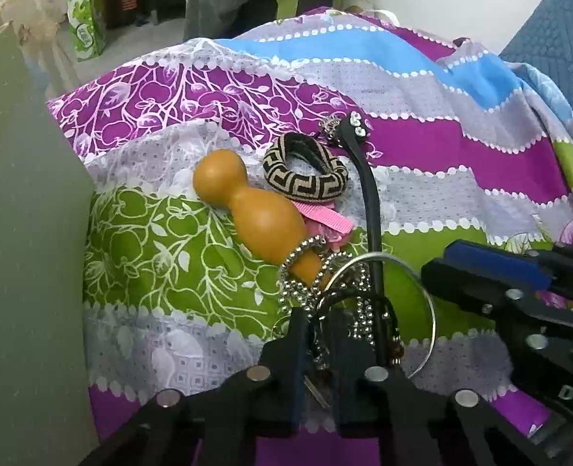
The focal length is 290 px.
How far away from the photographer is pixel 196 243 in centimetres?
13.1

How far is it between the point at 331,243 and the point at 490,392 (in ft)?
0.401

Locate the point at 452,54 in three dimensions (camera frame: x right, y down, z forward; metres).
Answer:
(0.181, -0.205, 0.248)

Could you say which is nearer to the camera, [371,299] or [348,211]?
[371,299]

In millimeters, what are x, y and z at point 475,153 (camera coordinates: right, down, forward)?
(167, -73, 216)

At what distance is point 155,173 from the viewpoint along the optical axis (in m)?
0.144

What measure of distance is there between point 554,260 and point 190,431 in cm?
16.6

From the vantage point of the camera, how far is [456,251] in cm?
13.2

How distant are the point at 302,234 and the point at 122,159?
0.347 feet

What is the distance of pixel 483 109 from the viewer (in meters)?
0.244

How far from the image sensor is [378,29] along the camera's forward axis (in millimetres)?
241

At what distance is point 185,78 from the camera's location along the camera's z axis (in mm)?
176

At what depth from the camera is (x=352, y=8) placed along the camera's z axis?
56.7 cm

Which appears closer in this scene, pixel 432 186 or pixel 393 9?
pixel 432 186

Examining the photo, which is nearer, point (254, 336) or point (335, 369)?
point (335, 369)

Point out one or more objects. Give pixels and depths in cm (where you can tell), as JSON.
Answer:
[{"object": "wooden gourd", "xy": [247, 211], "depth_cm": 12.9}, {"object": "patterned bedsheet", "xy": [441, 186], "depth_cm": 17.5}, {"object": "black hair stick", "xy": [368, 196], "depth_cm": 16.2}, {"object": "pale green board", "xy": [7, 253]}, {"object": "patterned fabric band", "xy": [306, 172]}, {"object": "pink ribbon", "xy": [323, 215], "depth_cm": 14.6}]

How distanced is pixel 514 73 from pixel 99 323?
40.9 centimetres

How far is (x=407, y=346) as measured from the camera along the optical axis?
0.416 ft
